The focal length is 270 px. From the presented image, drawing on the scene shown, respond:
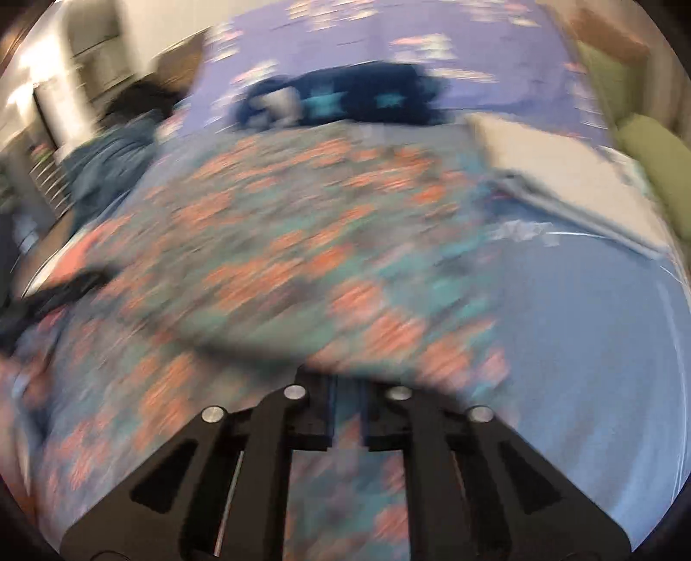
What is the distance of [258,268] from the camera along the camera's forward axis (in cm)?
14.5

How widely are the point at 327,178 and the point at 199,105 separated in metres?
0.93

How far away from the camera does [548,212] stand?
16.1 centimetres

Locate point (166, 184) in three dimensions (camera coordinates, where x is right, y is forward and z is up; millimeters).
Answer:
(-225, 265, 113)

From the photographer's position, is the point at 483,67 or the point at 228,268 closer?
the point at 228,268

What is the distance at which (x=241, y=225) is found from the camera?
17.2 cm

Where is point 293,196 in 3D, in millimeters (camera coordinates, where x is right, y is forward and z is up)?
(-39, 189, 57)

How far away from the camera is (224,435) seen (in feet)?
0.21

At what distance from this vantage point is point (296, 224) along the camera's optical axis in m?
0.16

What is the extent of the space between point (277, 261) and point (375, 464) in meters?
0.11

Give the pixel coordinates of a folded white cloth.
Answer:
[574, 177]

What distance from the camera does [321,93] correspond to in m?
0.31

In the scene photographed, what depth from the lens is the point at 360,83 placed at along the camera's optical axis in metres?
0.28

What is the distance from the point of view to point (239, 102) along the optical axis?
0.39 m

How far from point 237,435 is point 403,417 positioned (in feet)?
0.17

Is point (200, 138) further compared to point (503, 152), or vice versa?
point (200, 138)

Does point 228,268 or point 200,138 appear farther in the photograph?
point 200,138

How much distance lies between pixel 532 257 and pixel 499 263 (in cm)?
3.0
